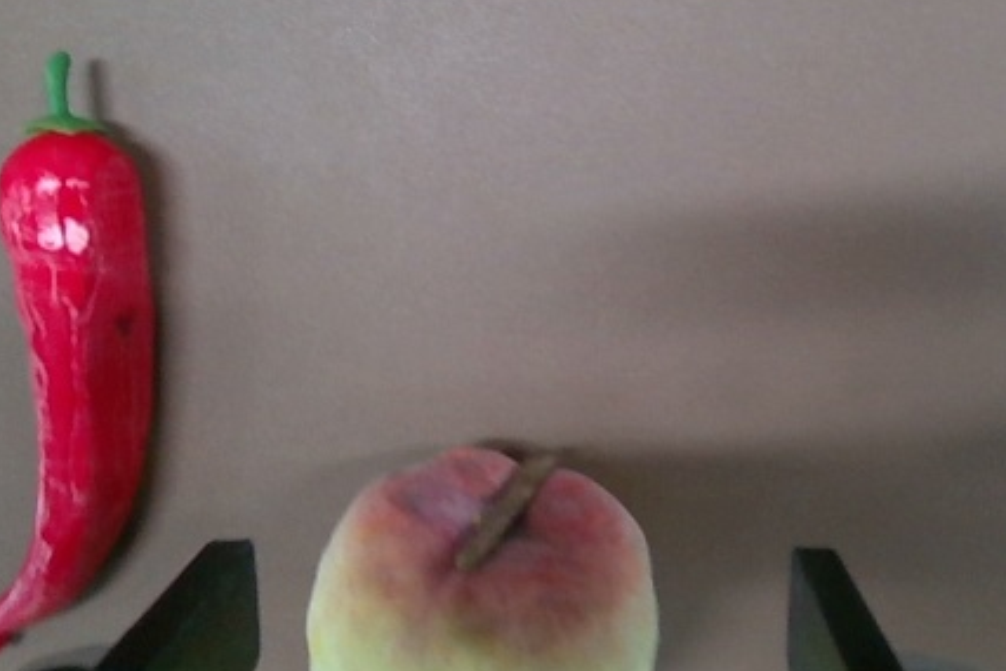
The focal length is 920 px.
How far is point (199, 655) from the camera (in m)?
0.128
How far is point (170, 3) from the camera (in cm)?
24.7
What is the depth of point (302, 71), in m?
0.244
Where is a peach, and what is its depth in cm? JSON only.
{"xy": [481, 615], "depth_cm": 18.6}
